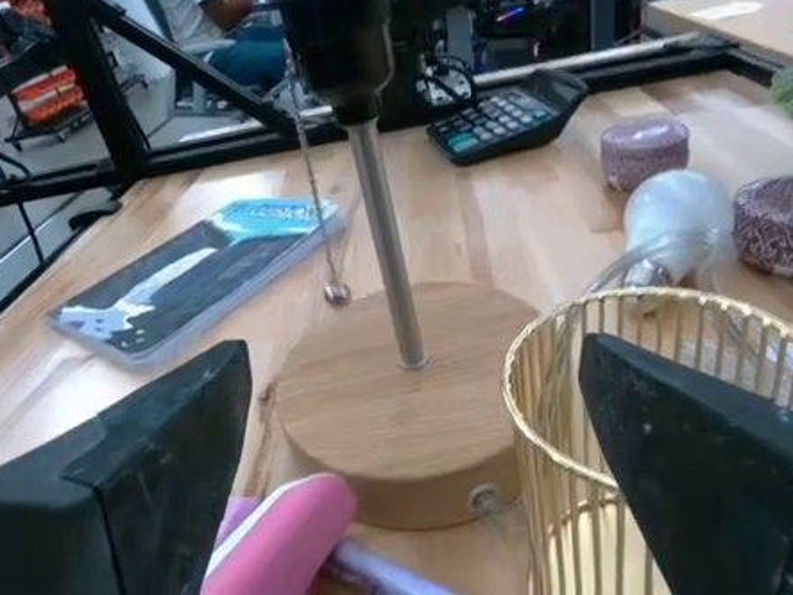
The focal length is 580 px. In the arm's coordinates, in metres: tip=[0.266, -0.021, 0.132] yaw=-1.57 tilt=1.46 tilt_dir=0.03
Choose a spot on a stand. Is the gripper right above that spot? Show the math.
Stand: at (403, 396)
Going straight down, the gripper lands: below the picture
Offset right in the picture ≈ -0.013 m
Offset up in the picture ≈ 0.118 m
Picture right, in the arm's axes = (cos(yaw), sin(yaw)) = (cos(-1.57), sin(-1.57)) = (0.001, -1.000)
Picture up, in the arm's axes = (-sin(yaw), cos(yaw)) = (1.000, 0.001)
Move = offset right × picture right + offset up × picture up = -0.013 × (0.001, -1.000) + 0.118 × (1.000, 0.001) = (0.118, 0.013) m
Goal = tip + move = (0.266, -0.021) + (0.118, 0.013) = (0.384, -0.008) m
Length of the move = √(0.118² + 0.013²) = 0.119 m
Lined up (within 0.02 m)? 0.119 ≥ 0.02, so no
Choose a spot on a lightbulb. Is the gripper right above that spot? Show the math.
Lightbulb: at (682, 219)
Going straight down, the gripper lands: below the picture
Offset right in the picture ≈ 0.148 m
Offset up in the picture ≈ 0.205 m
Picture right, in the arm's axes = (cos(yaw), sin(yaw)) = (cos(-1.57), sin(-1.57)) = (0.001, -1.000)
Picture up, in the arm's axes = (-sin(yaw), cos(yaw)) = (1.000, 0.001)
Move = offset right × picture right + offset up × picture up = 0.148 × (0.001, -1.000) + 0.205 × (1.000, 0.001) = (0.205, -0.148) m
Goal = tip + move = (0.266, -0.021) + (0.205, -0.148) = (0.471, -0.169) m
Length of the move = √(0.205² + (-0.148)²) = 0.253 m
Lined up (within 0.02 m)? 0.253 ≥ 0.02, so no
